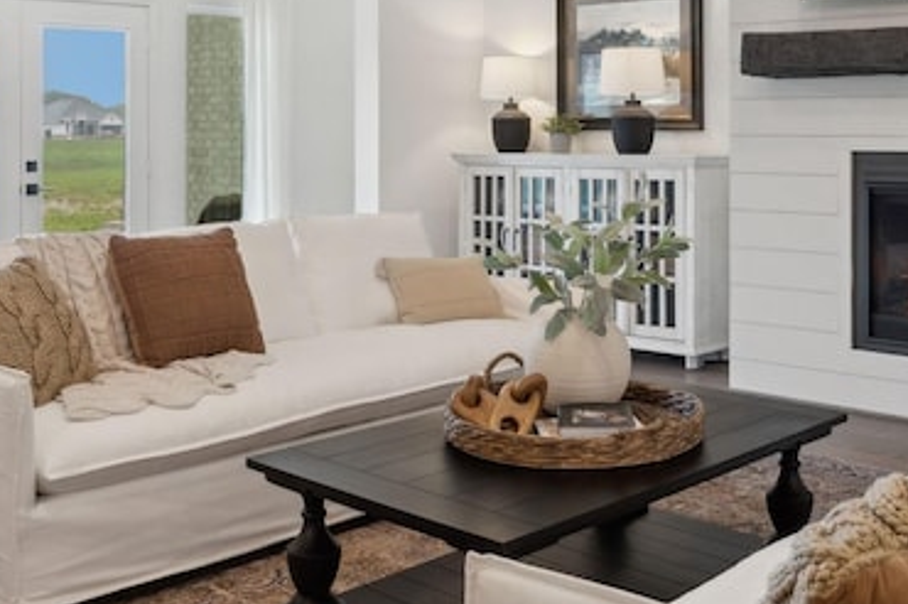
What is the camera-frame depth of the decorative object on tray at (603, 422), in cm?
270.9
